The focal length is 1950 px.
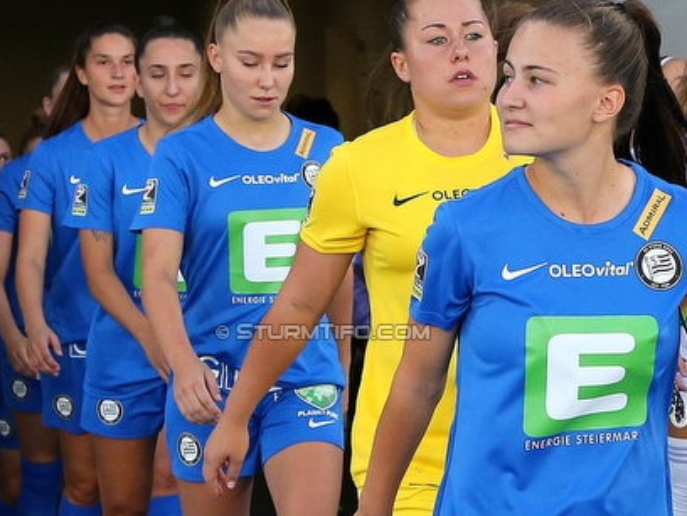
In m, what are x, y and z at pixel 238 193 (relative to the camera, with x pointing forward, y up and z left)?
(5.33, 0.18, 0.29)

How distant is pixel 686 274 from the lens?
3.46 m

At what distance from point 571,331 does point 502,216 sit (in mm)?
243

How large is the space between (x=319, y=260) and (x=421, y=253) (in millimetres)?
802

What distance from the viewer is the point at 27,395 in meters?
7.58

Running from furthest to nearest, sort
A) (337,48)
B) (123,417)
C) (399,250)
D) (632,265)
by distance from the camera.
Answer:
(337,48) > (123,417) > (399,250) > (632,265)

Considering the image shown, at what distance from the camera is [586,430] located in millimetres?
3405

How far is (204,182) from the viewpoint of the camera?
5336 mm

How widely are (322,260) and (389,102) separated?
2.92 feet

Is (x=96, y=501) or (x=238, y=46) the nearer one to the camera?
(x=238, y=46)

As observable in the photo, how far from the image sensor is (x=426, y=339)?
11.6 ft

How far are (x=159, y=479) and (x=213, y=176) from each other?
4.63 ft

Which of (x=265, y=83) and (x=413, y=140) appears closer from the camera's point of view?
(x=413, y=140)

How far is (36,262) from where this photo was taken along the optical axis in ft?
22.7

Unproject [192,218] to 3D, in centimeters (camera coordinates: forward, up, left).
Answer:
(534, 11, 41)

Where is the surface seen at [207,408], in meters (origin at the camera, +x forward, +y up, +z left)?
(4.88, -0.38, 0.34)

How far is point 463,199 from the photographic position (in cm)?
353

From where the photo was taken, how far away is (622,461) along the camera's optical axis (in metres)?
3.42

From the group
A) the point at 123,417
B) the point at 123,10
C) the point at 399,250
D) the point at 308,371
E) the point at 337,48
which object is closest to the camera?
the point at 399,250

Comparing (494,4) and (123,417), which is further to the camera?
(123,417)

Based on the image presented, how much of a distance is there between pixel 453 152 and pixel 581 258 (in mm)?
1047

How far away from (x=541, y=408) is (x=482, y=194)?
41 centimetres

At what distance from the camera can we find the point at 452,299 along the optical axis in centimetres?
346
